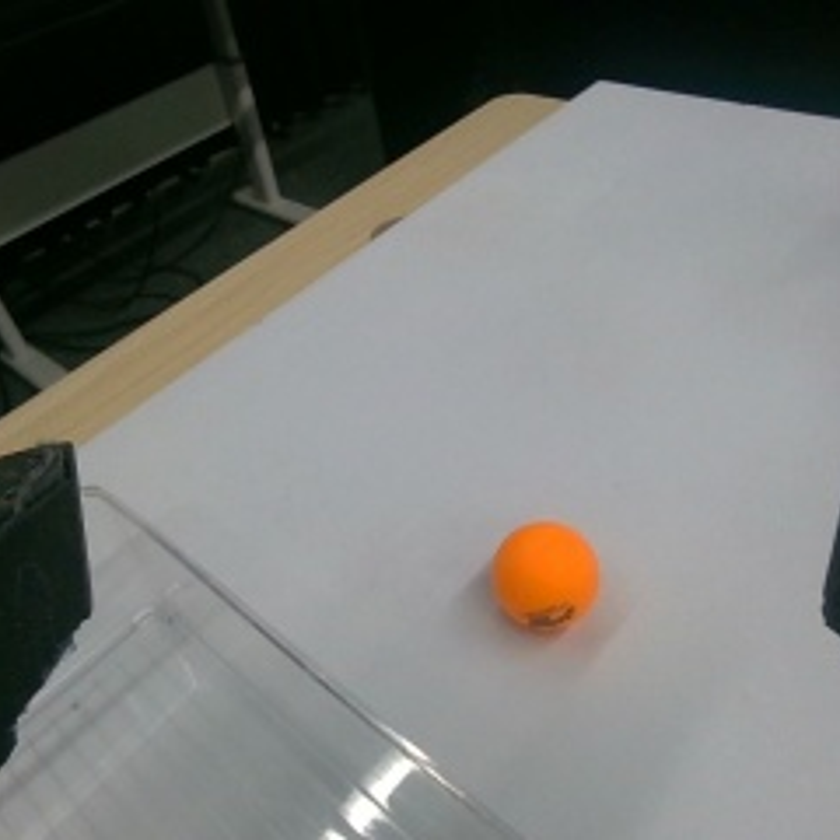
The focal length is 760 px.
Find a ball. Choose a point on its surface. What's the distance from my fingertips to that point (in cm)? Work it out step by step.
Where the fingertips would meet: pixel (453, 470), depth ≈ 11.4 cm
Ball: pixel (547, 579), depth ≈ 27.7 cm
Forward = object depth − fingertip depth = 27.7 − 11.4 = 16.3 cm
Right of the fingertips ≈ 4.8 cm
Down from the fingertips ≈ 5.0 cm
Distance = √(forward² + right² + down²) = √(16.3² + 4.8² + 5.0²) = 17.7 cm
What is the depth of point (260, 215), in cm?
217.2
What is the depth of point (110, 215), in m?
2.285
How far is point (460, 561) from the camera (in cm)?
33.1
